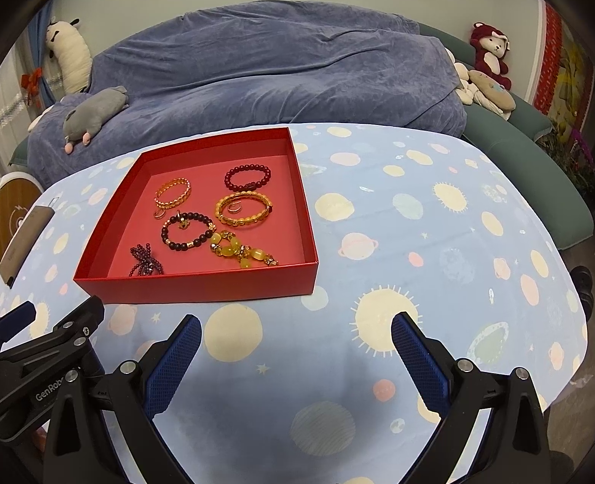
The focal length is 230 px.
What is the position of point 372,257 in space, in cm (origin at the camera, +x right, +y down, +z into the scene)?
(7.8, 1.5, 23.6)

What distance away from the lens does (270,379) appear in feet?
0.53

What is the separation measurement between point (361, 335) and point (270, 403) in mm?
94

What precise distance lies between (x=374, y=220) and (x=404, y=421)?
0.21 m

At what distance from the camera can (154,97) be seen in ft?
3.06

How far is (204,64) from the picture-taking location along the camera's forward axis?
891 mm

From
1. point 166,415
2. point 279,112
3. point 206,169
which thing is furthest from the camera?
point 279,112

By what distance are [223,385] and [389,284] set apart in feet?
0.58

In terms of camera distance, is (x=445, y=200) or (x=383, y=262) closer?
(x=383, y=262)

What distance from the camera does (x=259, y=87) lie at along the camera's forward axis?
0.79m

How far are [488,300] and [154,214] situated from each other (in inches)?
16.79

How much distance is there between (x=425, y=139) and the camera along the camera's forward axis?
43.1cm

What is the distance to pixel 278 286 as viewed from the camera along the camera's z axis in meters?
0.19

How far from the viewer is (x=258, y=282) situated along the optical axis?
18.2 centimetres

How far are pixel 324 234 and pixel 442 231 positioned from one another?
15.5 cm

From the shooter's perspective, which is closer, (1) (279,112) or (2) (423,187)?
(2) (423,187)

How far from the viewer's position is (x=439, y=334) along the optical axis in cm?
18.0

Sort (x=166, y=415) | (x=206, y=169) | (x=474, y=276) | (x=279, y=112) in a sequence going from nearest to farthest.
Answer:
(x=166, y=415) → (x=474, y=276) → (x=206, y=169) → (x=279, y=112)

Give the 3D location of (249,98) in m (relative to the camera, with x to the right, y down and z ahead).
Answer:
(-0.176, -0.536, 0.752)

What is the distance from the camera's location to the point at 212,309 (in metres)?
0.20

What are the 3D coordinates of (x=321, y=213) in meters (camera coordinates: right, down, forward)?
(0.027, -0.033, 0.273)

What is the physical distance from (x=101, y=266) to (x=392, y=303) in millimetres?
317
